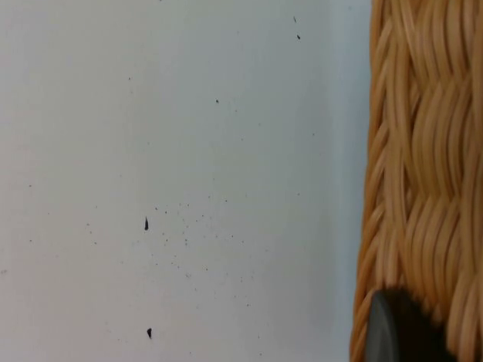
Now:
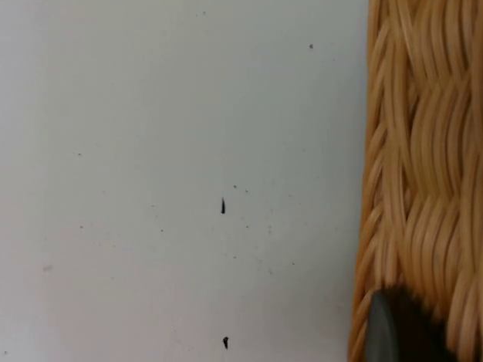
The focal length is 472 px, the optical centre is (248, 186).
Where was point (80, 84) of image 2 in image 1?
[31, 134]
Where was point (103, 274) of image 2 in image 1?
[49, 276]
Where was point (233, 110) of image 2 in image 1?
[152, 150]
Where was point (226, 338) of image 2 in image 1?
[150, 329]
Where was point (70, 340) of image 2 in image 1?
[23, 326]
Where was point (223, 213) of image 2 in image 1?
[146, 229]
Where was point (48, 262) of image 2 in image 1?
[5, 266]
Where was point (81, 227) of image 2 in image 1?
[31, 240]
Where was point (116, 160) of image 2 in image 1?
[59, 190]
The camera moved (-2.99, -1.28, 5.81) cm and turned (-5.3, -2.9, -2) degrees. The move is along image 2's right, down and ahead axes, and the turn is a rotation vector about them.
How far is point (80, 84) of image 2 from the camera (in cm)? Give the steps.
In image 1: (31, 134)
Lens distortion: small
Without the rotation = (31, 134) rotated by (5.3, 2.9, 2) degrees = (59, 84)
Disparity in x = 59 - 80 = -21 px
Pixels from centre = 59 - 248 = -189 px
Depth = (focal length * move right - pixels from centre * move ahead) / disparity = (472 * (-2.99) - (-189) * 5.81) / (-21) = (-1411.28 - (-1098.09)) / (-21) = -313.19 / (-21) = 14.9 cm
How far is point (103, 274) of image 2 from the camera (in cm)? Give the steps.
In image 1: (49, 276)
Lens distortion: small
Without the rotation = (49, 276) rotated by (5.3, 2.9, 2) degrees = (77, 224)
Disparity in y = 224 - 274 = -50 px
Pixels from centre = 224 - 186 = 38 px
Depth = (focal length * move down - pixels from centre * move ahead) / disparity = (472 * (-1.28) - 38 * 5.81) / (-50) = (-604.16 - 220.78) / (-50) = -824.94 / (-50) = 16.5 cm
